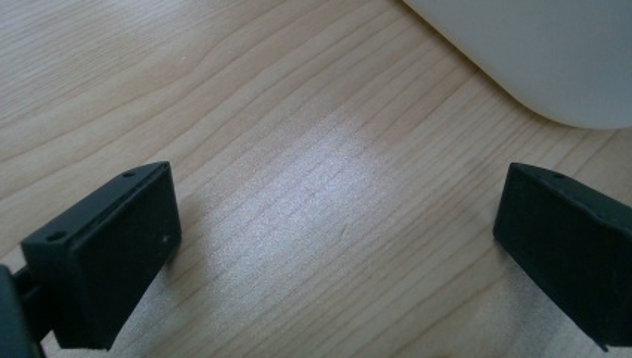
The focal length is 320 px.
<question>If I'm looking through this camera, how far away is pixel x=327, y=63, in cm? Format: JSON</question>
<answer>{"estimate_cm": 12.4}</answer>
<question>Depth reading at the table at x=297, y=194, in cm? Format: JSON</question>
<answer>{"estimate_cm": 10.4}</answer>
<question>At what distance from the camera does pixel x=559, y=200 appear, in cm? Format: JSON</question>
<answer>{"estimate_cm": 6.9}</answer>
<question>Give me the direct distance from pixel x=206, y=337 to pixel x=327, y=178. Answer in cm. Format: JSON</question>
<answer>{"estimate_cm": 5.8}</answer>
